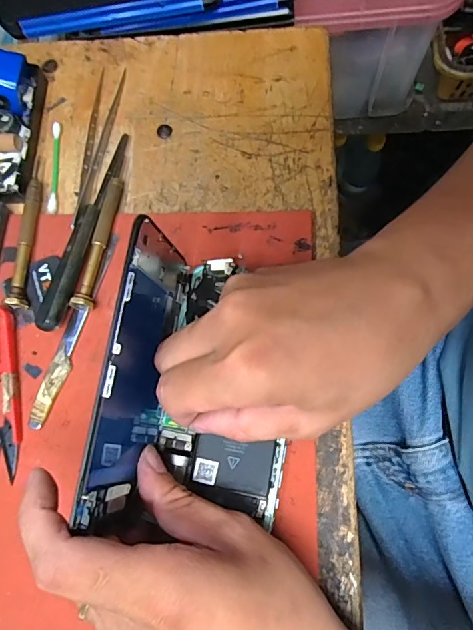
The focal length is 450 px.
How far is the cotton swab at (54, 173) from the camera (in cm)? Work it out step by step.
Edges: (56, 121), (52, 214)
Physical size parallel to the image plane ≈ 6.5 cm
Size in pixels = √((56 − 52)² + (214 − 121)²) = 93 px
Distance from the camera = focal length × physical size ÷ size in pixels = 450 × 6.5 ÷ 93 = 31.5 cm
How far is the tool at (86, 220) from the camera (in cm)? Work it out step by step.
Edges: (126, 135), (42, 330)
Physical size parallel to the image plane ≈ 13.6 cm
Size in pixels = √((126 − 42)² + (330 − 135)²) = 212 px
Distance from the camera = focal length × physical size ÷ size in pixels = 450 × 13.6 ÷ 212 = 28.9 cm
